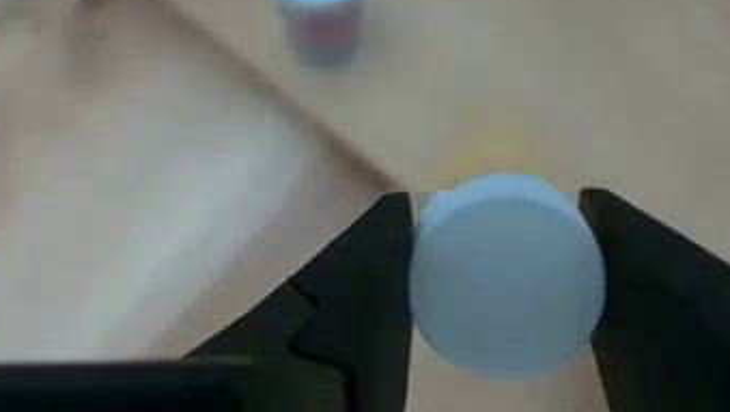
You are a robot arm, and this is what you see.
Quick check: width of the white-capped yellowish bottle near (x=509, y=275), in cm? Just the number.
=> 2.5
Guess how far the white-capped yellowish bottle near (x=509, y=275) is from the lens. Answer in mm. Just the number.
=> 89
